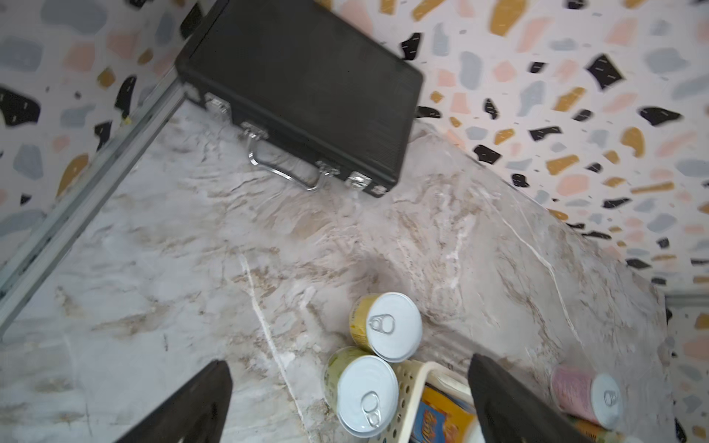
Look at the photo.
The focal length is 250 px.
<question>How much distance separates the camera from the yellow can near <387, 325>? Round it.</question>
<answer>~30 centimeters</answer>
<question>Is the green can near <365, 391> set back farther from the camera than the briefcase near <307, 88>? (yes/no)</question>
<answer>No</answer>
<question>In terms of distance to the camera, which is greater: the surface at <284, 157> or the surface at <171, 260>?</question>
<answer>The surface at <284, 157></answer>
